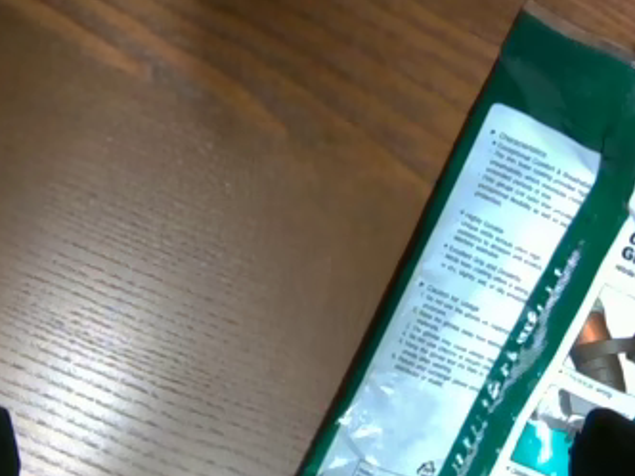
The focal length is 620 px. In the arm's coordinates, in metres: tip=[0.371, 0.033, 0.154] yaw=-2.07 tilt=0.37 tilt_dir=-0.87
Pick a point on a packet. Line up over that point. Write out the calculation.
Packet: at (605, 186)
Going straight down, the gripper lands at: (232, 261)
Error right in the picture ≈ 0.151 m
Error up in the picture ≈ 0.034 m
Picture right, in the arm's axes = (cos(yaw), sin(yaw)) = (cos(-2.07), sin(-2.07)) = (-0.479, -0.878)
Picture up, in the arm's axes = (-sin(yaw), cos(yaw)) = (0.878, -0.479)
Move = error right × picture right + error up × picture up = 0.151 × (-0.479, -0.878) + 0.034 × (0.878, -0.479) = (-0.042, -0.149) m
Goal = tip + move = (0.371, 0.033) + (-0.042, -0.149) = (0.329, -0.116) m
Length of the move = √((-0.042)² + (-0.149)²) = 0.155 m
Lined up already (within 0.02 m)? 0.155 ≥ 0.02, so no
